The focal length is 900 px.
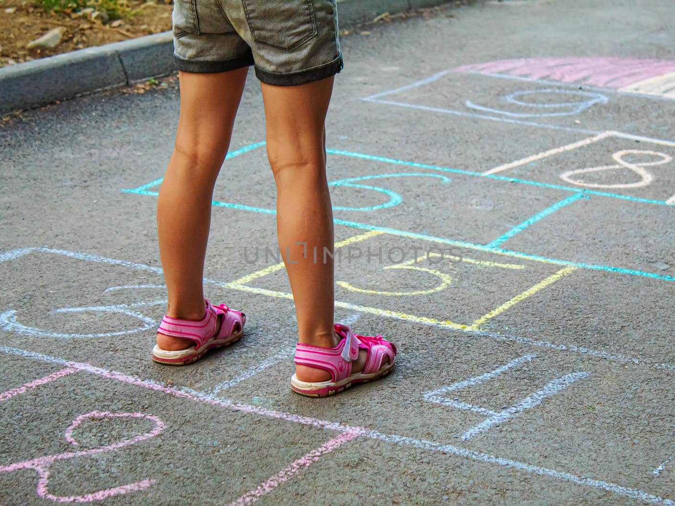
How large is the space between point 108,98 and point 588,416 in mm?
4710

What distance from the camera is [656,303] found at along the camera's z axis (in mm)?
3273

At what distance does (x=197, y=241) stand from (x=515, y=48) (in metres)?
6.10

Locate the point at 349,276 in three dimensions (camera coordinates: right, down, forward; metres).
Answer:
(0.05, 0.09, 3.52)

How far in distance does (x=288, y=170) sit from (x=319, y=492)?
87cm

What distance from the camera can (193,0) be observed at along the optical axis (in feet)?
8.14

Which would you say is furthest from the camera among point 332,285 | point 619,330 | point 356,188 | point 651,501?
point 356,188

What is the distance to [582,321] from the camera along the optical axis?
3.11m

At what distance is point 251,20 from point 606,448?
4.76 ft

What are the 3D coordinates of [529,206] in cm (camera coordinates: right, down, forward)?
(93, -22, 433)

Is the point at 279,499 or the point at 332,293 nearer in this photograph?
the point at 279,499

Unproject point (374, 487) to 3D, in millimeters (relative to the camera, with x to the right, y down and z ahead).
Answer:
(88, 565, 2163)

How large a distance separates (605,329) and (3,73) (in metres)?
4.43

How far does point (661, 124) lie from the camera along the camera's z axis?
581cm

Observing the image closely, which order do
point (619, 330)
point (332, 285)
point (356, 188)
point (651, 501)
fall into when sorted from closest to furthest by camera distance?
1. point (651, 501)
2. point (332, 285)
3. point (619, 330)
4. point (356, 188)

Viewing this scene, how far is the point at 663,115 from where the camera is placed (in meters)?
5.99

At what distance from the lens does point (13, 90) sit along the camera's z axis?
233 inches

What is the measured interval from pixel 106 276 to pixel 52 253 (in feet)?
1.25

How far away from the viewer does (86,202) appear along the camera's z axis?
4.39m

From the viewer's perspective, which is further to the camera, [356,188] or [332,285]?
[356,188]

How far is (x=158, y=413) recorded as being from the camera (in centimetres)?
250

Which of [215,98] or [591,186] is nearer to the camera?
[215,98]

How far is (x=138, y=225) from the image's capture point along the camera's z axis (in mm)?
4077
